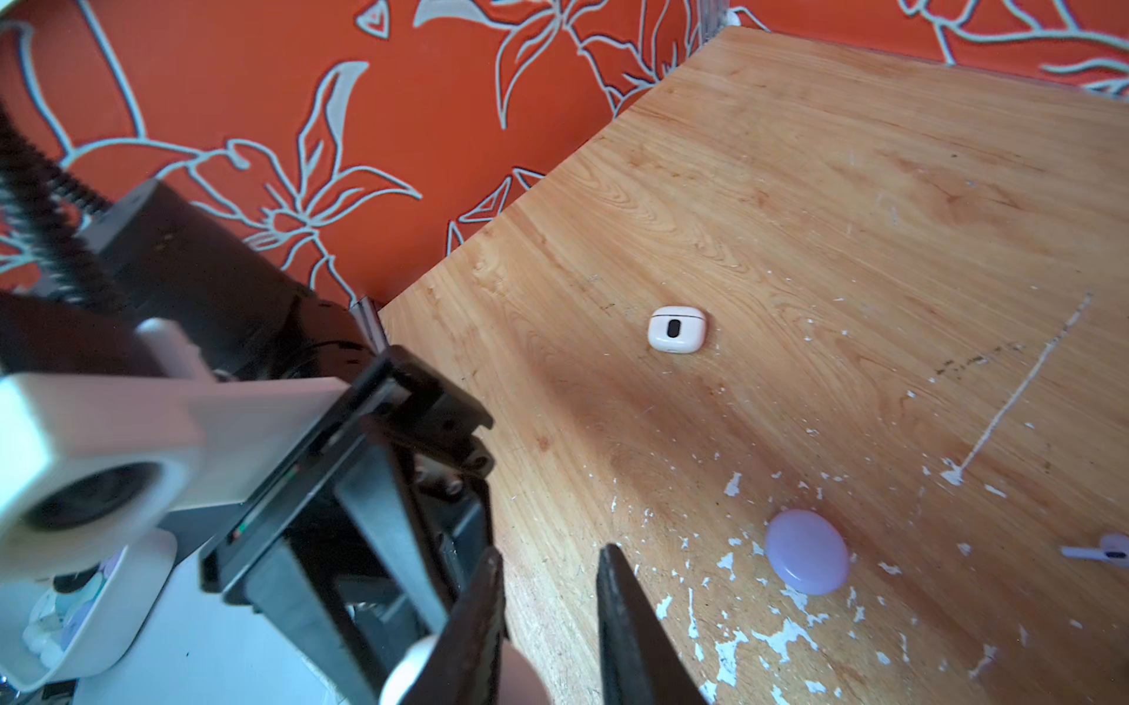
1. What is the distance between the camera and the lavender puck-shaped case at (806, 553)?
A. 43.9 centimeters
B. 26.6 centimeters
B
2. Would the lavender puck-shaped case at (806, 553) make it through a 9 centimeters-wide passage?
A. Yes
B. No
A
